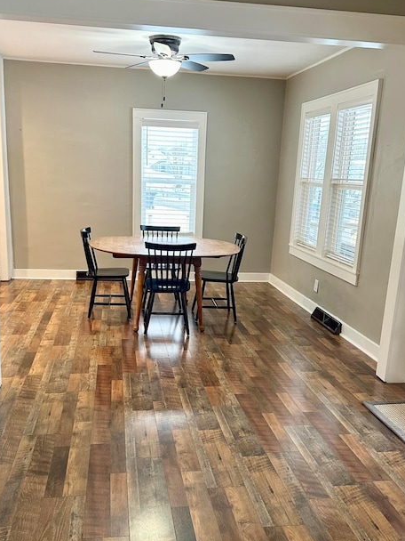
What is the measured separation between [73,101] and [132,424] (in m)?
4.54

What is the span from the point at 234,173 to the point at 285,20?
11.6 ft

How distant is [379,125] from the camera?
4.26 meters

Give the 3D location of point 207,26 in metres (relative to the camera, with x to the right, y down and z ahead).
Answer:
(0.03, -1.45, 3.03)

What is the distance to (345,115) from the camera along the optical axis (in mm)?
4890

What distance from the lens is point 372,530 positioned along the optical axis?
2.10 metres

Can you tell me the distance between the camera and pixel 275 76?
6.36 metres

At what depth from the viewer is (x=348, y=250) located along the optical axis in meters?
4.81

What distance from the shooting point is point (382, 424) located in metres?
3.07

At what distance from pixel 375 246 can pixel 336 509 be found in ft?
8.44

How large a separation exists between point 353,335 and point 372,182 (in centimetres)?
137

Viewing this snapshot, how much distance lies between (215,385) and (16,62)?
4659mm

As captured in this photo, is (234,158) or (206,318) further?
(234,158)

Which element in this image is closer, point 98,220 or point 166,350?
point 166,350

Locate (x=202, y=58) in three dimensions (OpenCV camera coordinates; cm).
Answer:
(0, -184, 443)

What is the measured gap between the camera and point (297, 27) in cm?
311

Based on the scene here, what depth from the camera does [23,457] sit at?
2.53 metres

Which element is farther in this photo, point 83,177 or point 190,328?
point 83,177

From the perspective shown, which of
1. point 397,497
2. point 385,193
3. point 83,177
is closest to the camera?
point 397,497

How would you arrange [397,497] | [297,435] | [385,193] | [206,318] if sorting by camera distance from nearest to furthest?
[397,497], [297,435], [385,193], [206,318]

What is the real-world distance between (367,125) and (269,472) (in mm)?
3232

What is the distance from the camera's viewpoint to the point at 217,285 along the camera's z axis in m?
6.48

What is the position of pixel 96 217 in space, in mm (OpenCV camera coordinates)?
(-1374, -678, 6435)
